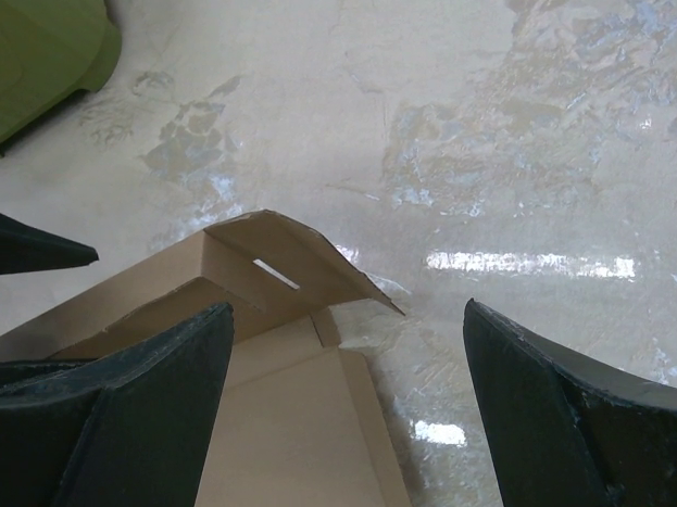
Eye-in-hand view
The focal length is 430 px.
What's the z-distance of the point at (108, 318) from the camera?
Answer: 20.1 cm
What distance separates the point at (567, 37) from the camera?
Answer: 28.6 cm
How far into the scene is the point at (207, 370), counting from the camera?
Answer: 12.1 cm
How far is the point at (137, 260) away from the point at (108, 318)?
Answer: 19.0 cm
how far between the point at (370, 320) and the point at (207, 370)
Answer: 18.9 cm
